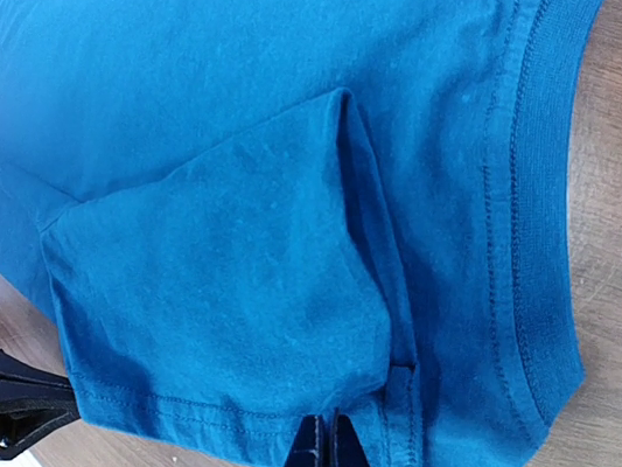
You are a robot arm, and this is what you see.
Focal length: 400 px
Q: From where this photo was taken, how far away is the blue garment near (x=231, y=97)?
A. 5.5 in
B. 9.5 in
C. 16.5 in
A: A
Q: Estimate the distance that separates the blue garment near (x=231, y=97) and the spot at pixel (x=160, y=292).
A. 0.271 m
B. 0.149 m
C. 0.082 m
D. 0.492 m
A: C
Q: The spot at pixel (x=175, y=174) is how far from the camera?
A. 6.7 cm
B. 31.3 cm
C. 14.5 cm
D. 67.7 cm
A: C
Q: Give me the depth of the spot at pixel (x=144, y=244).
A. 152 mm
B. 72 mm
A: A
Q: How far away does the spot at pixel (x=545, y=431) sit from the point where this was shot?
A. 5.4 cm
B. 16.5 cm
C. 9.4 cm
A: C
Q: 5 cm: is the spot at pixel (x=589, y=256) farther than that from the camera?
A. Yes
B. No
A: A
